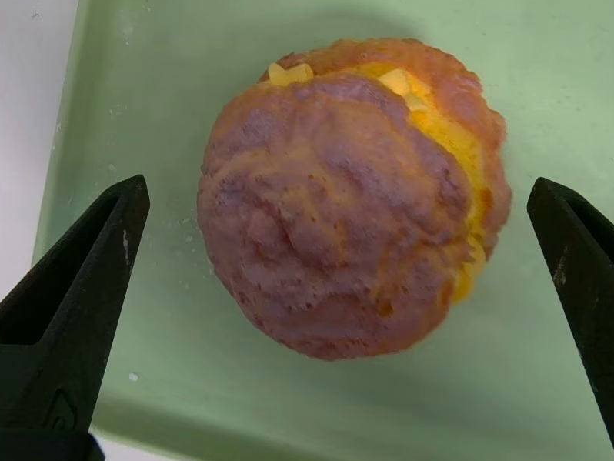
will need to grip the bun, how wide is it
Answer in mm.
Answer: 71
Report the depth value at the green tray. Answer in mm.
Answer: 137
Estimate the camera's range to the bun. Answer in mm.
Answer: 92
